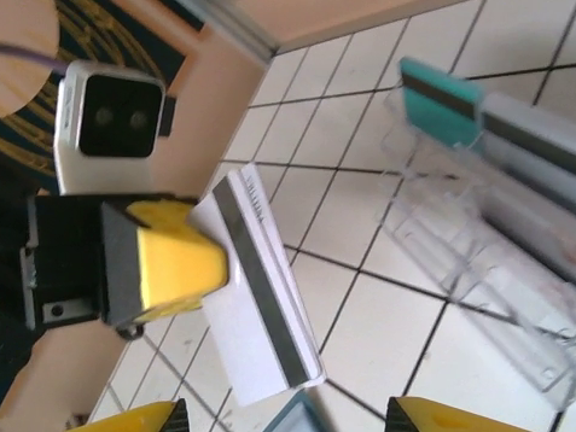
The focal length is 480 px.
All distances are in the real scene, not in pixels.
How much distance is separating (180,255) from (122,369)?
1.987ft

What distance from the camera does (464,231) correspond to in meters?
0.374

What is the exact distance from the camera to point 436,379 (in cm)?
33.1

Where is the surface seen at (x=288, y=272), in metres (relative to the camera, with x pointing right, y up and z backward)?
(0.000, -0.021, -0.173)

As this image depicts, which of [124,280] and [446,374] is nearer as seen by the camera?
[124,280]

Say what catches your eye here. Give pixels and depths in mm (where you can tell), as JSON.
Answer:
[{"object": "clear tray", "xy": [530, 281]}, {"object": "teal card", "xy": [440, 92], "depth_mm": 306}, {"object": "whitish card", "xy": [259, 286], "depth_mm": 183}]

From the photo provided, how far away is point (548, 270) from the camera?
244mm

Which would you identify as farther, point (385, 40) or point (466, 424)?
point (385, 40)

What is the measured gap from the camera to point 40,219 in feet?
0.711

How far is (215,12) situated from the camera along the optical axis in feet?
2.672

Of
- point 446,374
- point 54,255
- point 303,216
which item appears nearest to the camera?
point 54,255

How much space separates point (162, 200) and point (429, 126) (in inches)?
7.57

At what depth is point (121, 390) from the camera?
68.9cm

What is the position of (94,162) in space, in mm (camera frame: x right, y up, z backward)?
(-98, 27, -242)

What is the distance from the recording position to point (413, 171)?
17.59 inches

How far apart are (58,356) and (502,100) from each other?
2.498ft

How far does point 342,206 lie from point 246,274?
0.323 m

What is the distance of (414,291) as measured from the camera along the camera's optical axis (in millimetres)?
382
